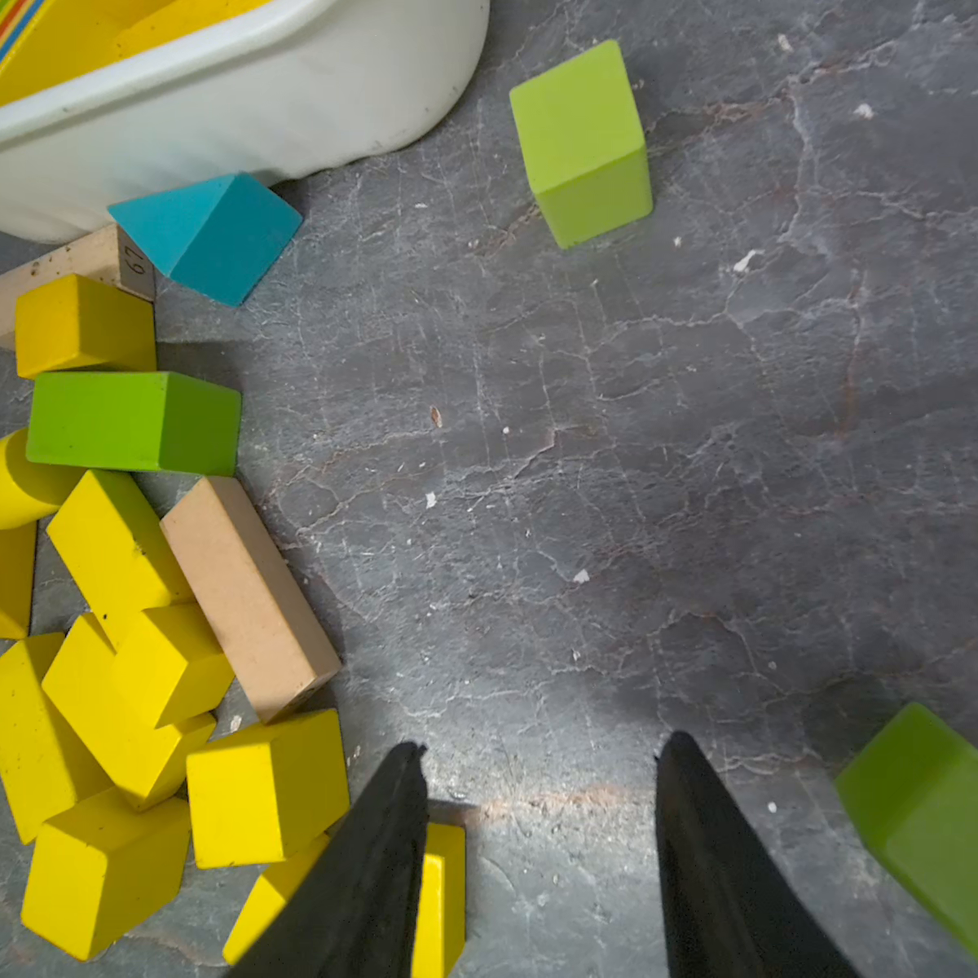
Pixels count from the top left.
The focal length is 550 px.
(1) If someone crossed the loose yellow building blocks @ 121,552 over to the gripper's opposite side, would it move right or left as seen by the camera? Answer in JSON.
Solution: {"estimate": "right"}
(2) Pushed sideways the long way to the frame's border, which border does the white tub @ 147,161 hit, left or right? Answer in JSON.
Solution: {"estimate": "right"}
